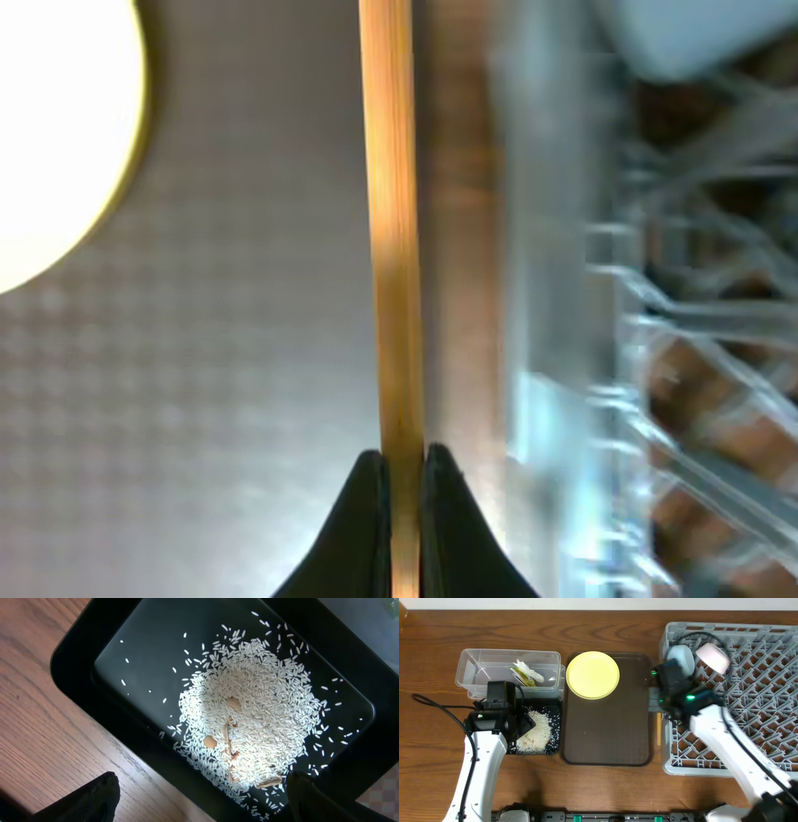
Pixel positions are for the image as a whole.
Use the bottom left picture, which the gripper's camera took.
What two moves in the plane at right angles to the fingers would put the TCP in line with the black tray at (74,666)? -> Left by 0.117 m; up by 0.027 m
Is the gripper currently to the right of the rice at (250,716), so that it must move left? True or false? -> False
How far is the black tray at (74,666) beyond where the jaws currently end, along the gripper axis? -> About 0.114 m
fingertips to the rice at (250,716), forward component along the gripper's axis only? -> About 0.106 m
